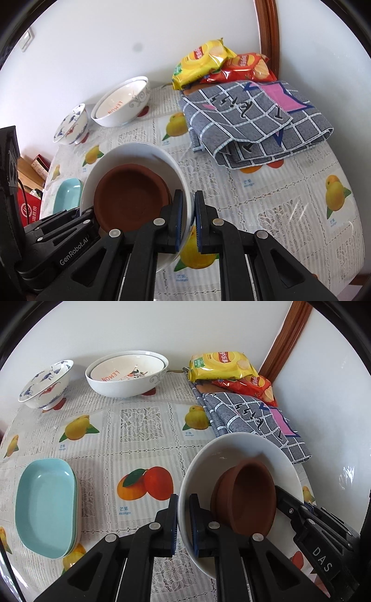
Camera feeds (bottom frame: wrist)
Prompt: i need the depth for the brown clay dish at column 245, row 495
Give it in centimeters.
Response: Around 12.0 cm.

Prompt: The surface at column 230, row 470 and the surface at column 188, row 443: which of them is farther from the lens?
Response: The surface at column 188, row 443 is further away.

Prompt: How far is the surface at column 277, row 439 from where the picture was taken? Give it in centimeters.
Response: I'd estimate 27.8 cm.

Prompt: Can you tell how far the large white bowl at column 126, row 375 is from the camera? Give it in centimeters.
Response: The depth is 30.6 cm.

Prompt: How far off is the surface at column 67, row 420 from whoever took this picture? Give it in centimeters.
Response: Somewhere near 22.1 cm.

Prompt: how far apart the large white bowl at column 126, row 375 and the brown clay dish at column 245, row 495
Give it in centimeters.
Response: Estimated: 38.2 cm.

